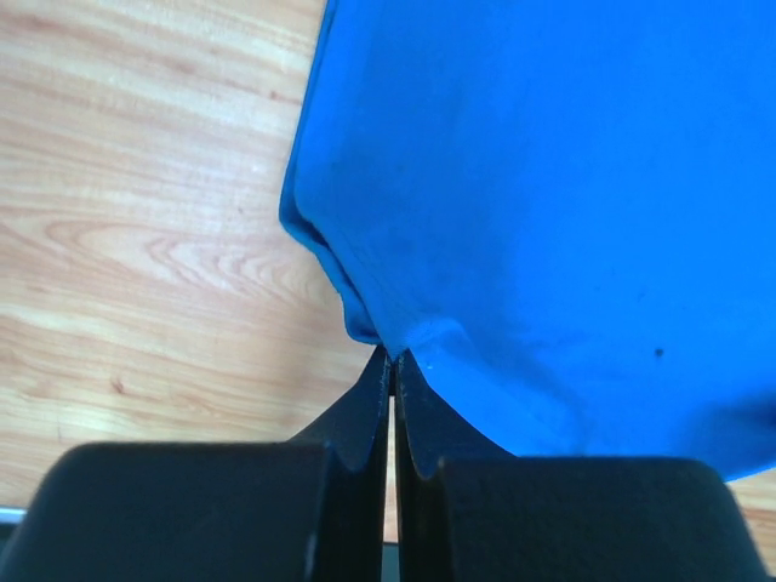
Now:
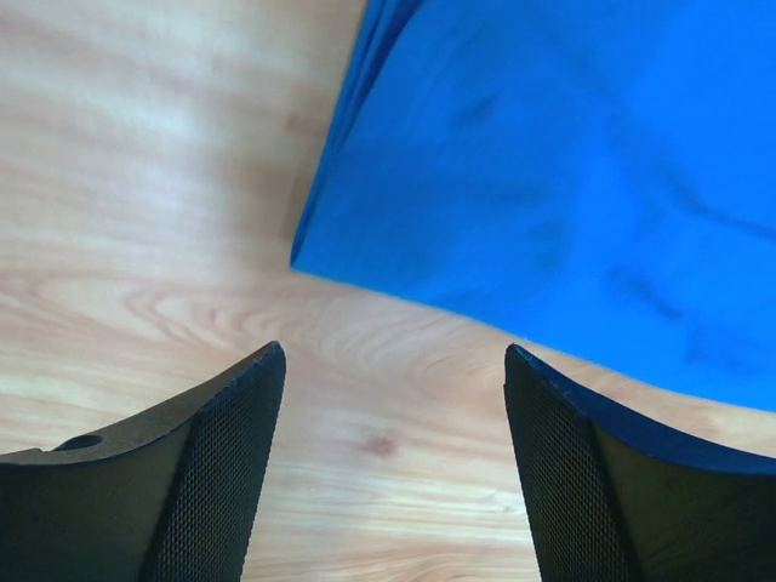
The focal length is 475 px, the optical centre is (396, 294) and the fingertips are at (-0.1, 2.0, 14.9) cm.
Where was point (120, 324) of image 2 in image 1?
[141, 267]
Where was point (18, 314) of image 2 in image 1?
[63, 259]
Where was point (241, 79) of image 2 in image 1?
[234, 63]
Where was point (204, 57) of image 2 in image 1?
[205, 47]
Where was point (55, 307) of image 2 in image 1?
[90, 252]
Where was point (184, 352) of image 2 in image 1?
[195, 293]
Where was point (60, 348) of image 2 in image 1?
[95, 289]
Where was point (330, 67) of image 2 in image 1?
[301, 52]
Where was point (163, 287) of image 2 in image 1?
[176, 236]
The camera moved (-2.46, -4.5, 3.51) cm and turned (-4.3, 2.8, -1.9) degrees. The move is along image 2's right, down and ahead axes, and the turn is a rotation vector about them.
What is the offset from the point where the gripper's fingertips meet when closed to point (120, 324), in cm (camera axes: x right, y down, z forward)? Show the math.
Match in image 1: (141, 267)
Lens distortion: small
Corrected for the turn = (141, 267) rotated by (4.3, -2.8, 1.9) degrees = (110, 221)
Parallax in y = 221 - 324 = -103 px
Pixels from centre = 221 - 294 = -73 px
Depth = (focal length · move down - pixels from centre · move ahead) / parallax = (475 · (-4.5) - (-73) · 3.51) / (-103) = (-2137.5 - (-256.23)) / (-103) = -1881.27 / (-103) = 18.3 cm
Right of the camera ≈ -10.8 cm
Down from the camera ≈ 1.2 cm
From the fingertips = (right, down, depth) - fingertips = (-10.8, 1.2, 18.3) - (-0.1, 2.0, 14.9) = (-10.7, -0.8, 3.4) cm
Would closing now pinch that exact spot? no
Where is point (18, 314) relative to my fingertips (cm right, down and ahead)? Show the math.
Match in image 1: (63, 259)
Lens distortion: small
Corrected for the turn = (63, 259) rotated by (4.3, -2.8, 1.9) degrees = (26, 209)
Parallax in y = 209 - 314 = -105 px
Pixels from centre = 209 - 294 = -85 px
Depth = (focal length · move down - pixels from centre · move ahead) / parallax = (475 · (-4.5) - (-85) · 3.51) / (-105) = (-2137.5 - (-298.35)) / (-105) = -1839.15 / (-105) = 17.5 cm
Right of the camera ≈ -14.1 cm
Down from the camera ≈ 0.8 cm
From the fingertips = (right, down, depth) - fingertips = (-14.1, 0.8, 17.5) - (-0.1, 2.0, 14.9) = (-14.0, -1.2, 2.6) cm
Would closing now pinch that exact spot? no
